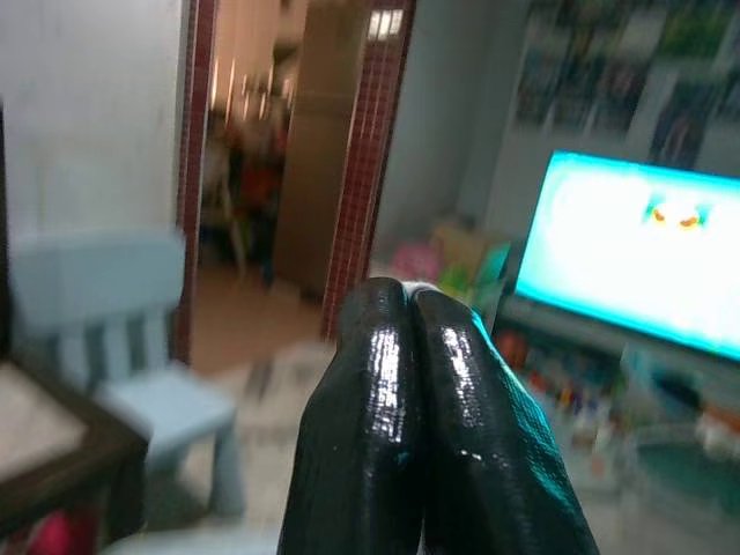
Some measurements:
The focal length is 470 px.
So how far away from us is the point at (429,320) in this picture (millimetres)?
77 mm
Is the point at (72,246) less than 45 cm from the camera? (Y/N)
N
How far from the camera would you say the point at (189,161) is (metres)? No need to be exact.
1.14 m
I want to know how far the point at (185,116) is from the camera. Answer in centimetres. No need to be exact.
111 cm
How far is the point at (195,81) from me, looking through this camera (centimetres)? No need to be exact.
110 cm
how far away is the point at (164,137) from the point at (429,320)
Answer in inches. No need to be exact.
46 in
